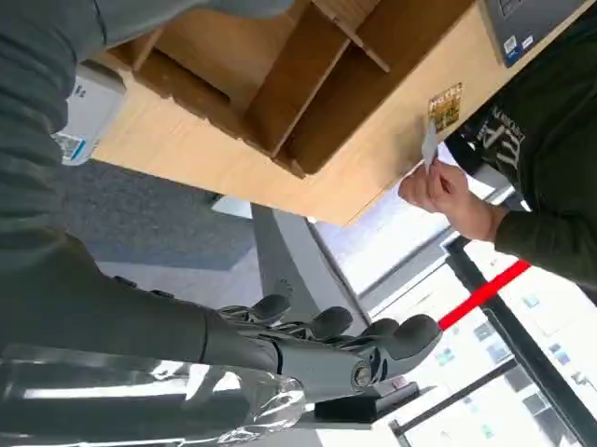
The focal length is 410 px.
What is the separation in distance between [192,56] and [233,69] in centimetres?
3.0

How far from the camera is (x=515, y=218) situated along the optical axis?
0.747m

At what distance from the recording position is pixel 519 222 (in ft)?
2.428

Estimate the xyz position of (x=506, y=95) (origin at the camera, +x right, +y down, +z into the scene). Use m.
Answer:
(0.460, -0.285, 0.856)

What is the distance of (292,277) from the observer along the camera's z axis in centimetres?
142.2

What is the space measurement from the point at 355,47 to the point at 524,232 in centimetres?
59.9

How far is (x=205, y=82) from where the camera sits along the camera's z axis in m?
0.310

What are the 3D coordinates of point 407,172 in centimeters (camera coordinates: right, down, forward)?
(18.9, -8.8, 68.8)

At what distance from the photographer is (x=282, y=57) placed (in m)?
0.302

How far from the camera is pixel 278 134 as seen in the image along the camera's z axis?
0.979 ft

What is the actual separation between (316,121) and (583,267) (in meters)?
0.657

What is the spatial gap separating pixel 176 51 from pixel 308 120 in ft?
0.345

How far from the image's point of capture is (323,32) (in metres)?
0.274

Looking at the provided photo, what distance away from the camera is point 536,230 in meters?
0.720

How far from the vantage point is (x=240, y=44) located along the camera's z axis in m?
0.295

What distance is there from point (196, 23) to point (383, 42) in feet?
0.425

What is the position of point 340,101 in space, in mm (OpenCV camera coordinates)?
(32, -91, 300)

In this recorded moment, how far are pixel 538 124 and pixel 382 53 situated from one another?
68.2 centimetres
